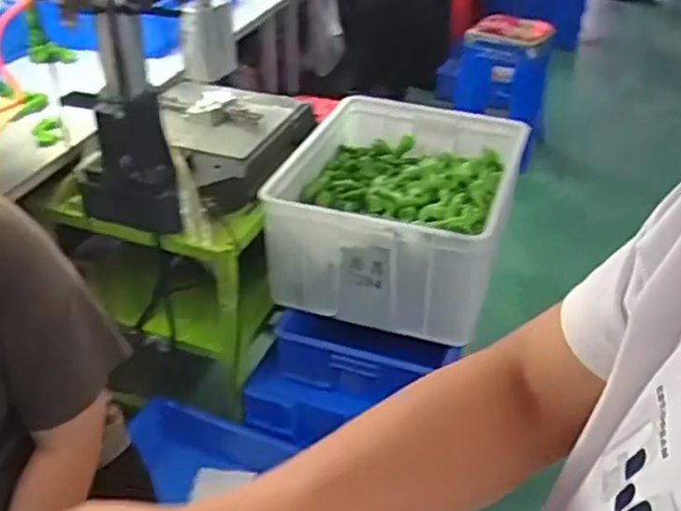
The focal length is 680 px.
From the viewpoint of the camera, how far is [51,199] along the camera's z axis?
4.831 feet

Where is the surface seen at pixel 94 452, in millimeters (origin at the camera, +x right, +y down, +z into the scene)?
(-328, 263, 901)

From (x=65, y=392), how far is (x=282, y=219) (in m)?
0.62

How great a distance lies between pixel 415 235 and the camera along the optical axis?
1.36 meters

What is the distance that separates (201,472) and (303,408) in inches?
14.13

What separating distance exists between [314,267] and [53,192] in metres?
0.59

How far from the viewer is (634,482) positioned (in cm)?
31.7

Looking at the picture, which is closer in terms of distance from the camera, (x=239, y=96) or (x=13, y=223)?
(x=13, y=223)

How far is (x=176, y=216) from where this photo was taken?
4.626 feet

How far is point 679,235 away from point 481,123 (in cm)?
155.5

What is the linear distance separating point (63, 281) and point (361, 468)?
61.6cm

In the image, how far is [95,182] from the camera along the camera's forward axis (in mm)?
1430

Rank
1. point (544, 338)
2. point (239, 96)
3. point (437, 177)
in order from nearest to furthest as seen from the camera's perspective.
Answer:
point (544, 338)
point (437, 177)
point (239, 96)

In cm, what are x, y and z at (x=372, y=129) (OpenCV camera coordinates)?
(9.2, -35.8, 192.4)

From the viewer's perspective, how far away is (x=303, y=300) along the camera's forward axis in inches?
60.36

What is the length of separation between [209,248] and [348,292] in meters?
0.32

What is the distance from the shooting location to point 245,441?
165.9cm

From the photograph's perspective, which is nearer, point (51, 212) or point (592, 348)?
point (592, 348)

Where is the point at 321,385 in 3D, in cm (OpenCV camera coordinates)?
(-4.4, 29.7, 155.0)

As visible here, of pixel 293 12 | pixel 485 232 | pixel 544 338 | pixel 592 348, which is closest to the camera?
pixel 592 348

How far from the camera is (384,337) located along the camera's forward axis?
5.038 ft

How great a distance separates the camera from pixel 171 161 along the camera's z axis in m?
1.45

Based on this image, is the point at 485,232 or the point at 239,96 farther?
the point at 239,96
